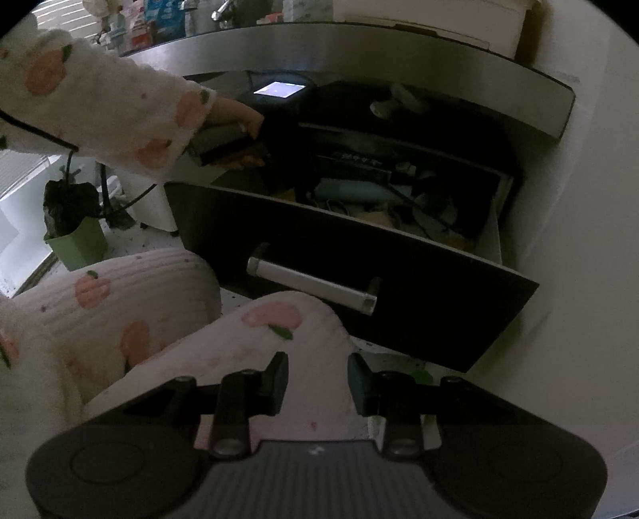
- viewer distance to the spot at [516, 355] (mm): 282
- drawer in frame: Yes.
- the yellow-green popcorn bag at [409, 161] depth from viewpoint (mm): Can't see any yellow-green popcorn bag.
